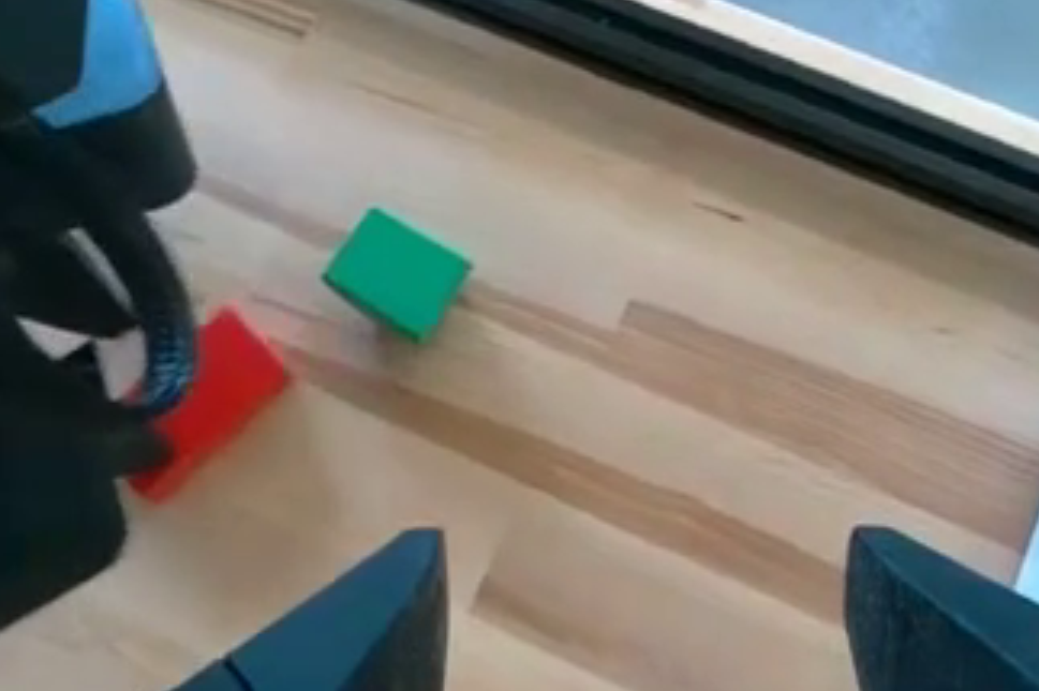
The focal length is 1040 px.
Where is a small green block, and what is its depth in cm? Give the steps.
Pixel: (394, 271)
Edge pixels: (345, 243), (447, 304)
Size in the image = sqrt((447 - 345)^2 + (304 - 243)^2) = 119 px
True size: about 3.8 cm
Distance from the camera = focal length * true size / size in the image = 1040 * 3.8 / 119 = 33.2 cm
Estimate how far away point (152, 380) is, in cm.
24.5
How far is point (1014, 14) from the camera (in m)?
1.351
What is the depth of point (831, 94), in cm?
35.5
